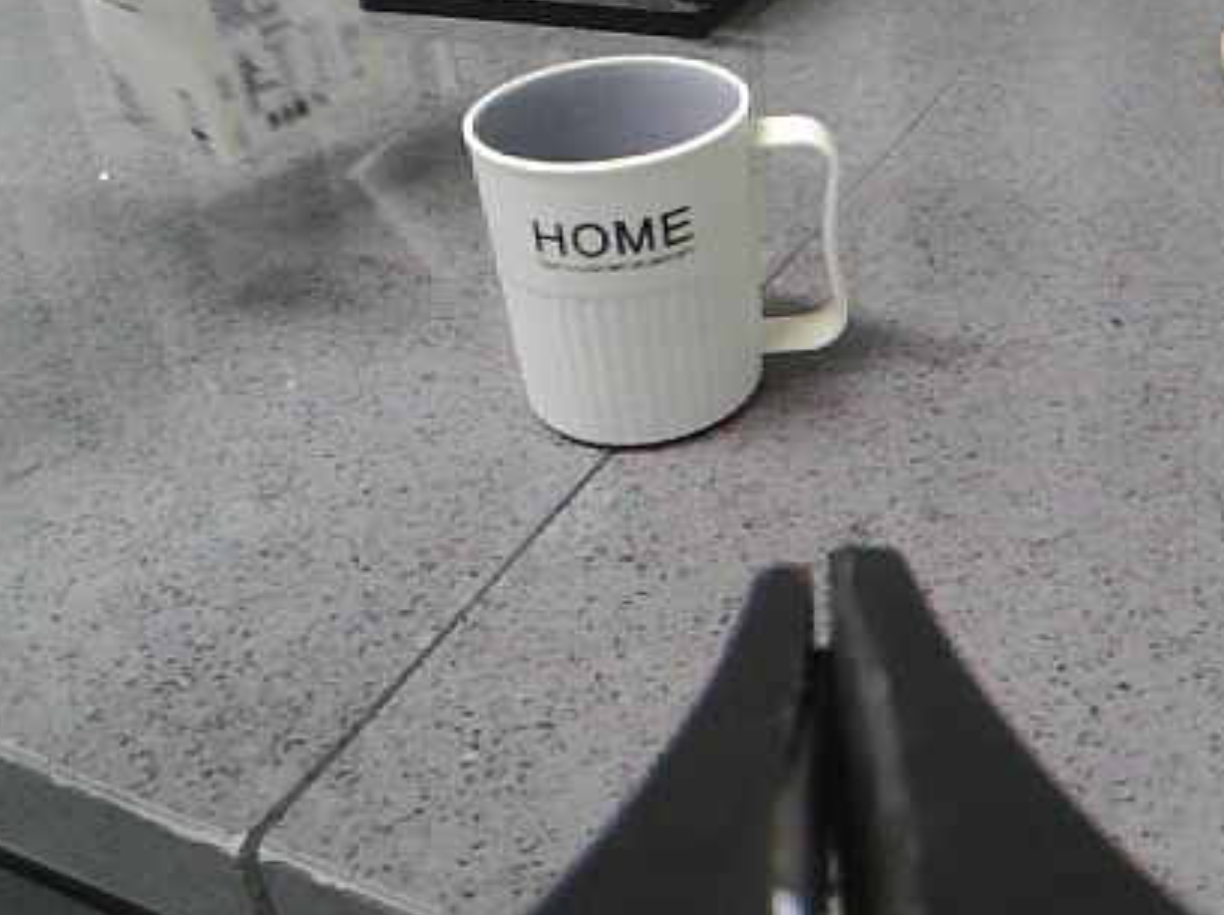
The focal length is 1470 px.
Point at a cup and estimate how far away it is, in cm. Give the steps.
Position in the image: (638, 336)
Edge pixels: (630, 58), (714, 422)
Span in pixels = √((714 − 630)² + (422 − 58)²) = 374 px
Real span ≈ 11.5 cm
Distance = focal length × real span / span in pixels = 1470 × 11.5 / 374 = 45.2 cm
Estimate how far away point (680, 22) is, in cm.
74.0
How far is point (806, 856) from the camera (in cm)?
7.4
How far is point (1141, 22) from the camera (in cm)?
72.7
